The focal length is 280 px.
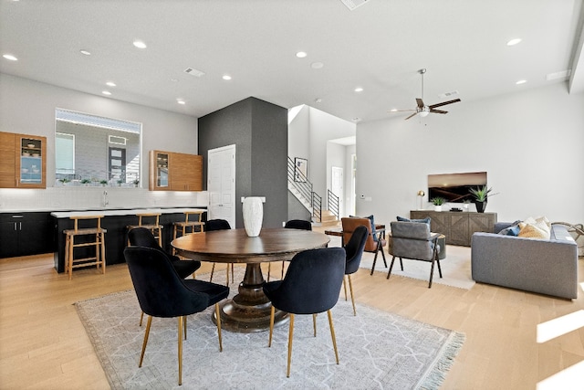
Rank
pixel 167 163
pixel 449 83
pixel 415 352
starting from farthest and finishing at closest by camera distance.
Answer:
pixel 167 163 → pixel 449 83 → pixel 415 352

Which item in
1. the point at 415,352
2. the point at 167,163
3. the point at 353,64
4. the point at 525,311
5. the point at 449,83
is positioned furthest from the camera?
the point at 167,163

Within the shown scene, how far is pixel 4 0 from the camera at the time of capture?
302 cm

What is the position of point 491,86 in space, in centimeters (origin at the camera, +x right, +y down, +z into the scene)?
(404, -220, 560)

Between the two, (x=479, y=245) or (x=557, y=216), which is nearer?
(x=479, y=245)

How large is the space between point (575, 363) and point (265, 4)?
4.19 m

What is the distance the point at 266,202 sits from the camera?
623 centimetres

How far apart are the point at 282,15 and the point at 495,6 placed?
7.97 ft

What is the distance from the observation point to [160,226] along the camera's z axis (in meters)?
4.89

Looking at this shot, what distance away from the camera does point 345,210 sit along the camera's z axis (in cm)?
1245

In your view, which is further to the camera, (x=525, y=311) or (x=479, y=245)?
(x=479, y=245)

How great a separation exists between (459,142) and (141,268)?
7.35 metres

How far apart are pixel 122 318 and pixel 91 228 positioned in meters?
2.35

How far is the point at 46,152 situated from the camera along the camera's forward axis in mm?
5379

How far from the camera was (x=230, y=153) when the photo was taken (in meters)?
6.38

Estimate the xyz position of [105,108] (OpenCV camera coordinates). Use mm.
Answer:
(-4114, -1911, 6094)

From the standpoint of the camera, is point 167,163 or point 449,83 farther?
point 167,163

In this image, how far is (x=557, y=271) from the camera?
317cm

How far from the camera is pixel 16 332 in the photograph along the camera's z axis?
2385mm

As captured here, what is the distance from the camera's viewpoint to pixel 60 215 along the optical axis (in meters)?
4.18

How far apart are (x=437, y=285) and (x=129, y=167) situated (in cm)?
678

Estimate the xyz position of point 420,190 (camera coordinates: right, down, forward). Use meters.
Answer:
(3.44, -0.12, 7.42)

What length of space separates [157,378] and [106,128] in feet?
20.8
